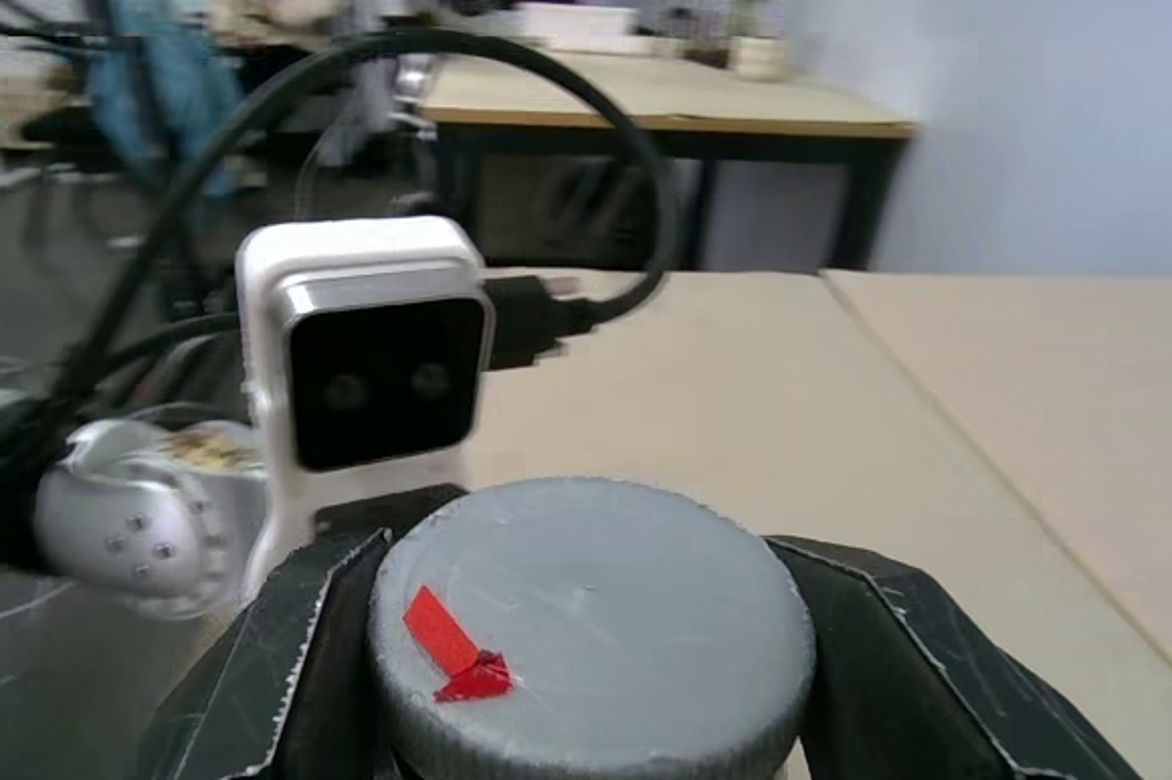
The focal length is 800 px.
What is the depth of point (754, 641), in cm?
8.1
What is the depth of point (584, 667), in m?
0.077
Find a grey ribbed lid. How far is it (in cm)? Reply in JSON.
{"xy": [649, 625], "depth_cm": 8.2}
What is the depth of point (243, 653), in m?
0.069
